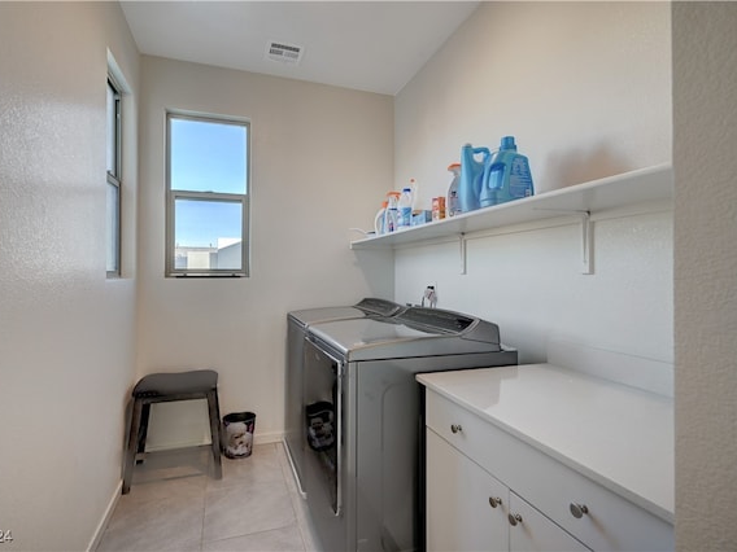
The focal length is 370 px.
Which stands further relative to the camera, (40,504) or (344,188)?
(344,188)

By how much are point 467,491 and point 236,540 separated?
125 cm

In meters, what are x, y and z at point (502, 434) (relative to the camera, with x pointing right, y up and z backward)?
(0.37, -0.44, -1.03)

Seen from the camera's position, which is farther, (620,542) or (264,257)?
(264,257)

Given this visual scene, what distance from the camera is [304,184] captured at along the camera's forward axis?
2.91m

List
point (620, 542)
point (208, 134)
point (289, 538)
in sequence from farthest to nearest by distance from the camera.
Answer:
point (208, 134)
point (289, 538)
point (620, 542)

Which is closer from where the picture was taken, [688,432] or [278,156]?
[688,432]

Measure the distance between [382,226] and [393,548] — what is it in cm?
187

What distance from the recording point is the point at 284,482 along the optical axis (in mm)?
2246

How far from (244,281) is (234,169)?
2.88 feet

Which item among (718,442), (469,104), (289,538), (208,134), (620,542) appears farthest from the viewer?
(208,134)

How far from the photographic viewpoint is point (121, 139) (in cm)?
228

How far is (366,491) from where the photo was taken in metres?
1.43

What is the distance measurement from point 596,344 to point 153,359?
260 centimetres

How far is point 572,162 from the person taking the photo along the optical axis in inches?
62.1

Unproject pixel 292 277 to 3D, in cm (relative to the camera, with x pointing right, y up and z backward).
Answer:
(-59, -2, -286)

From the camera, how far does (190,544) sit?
172 centimetres

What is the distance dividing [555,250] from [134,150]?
255cm

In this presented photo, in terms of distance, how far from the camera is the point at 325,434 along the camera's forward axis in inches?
67.4

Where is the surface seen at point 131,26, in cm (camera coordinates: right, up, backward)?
(-145, 153, -222)

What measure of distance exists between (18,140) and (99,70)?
0.91 meters

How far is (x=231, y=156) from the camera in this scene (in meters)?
2.81

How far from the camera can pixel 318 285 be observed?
9.60ft
